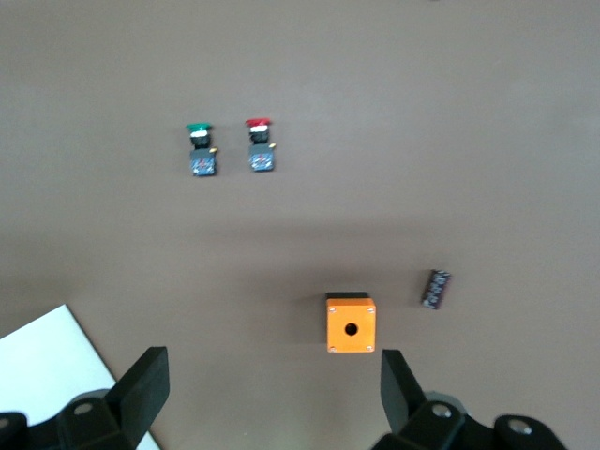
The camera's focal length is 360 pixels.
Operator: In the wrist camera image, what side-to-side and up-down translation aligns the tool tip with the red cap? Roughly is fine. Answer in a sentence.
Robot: To center the red cap on the tool axis, the gripper moves 4 cm to the left and 17 cm up.
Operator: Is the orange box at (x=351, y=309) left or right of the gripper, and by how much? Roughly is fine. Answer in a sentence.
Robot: The horizontal offset in the image from the tool tip to the orange box is 9 cm to the right.
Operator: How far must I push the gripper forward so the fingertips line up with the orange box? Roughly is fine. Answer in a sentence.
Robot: Looking down the gripper's axis, the fingertips are behind the orange box by 38 cm.
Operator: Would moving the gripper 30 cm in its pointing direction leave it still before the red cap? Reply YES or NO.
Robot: YES
